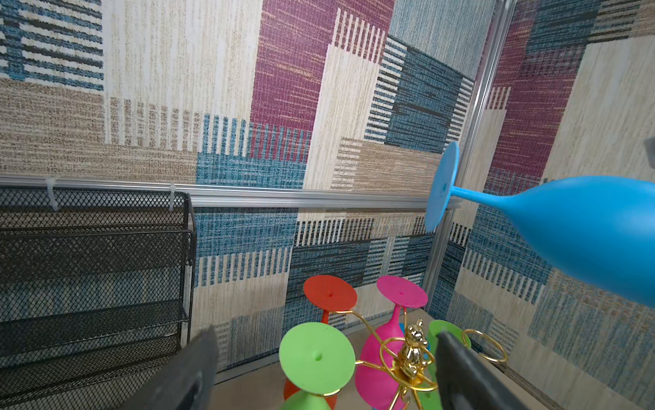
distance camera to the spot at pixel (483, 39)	29 inches
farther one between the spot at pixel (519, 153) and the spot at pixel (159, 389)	the spot at pixel (519, 153)
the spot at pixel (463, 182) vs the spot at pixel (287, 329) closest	the spot at pixel (287, 329)
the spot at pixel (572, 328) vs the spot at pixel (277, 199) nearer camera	the spot at pixel (277, 199)
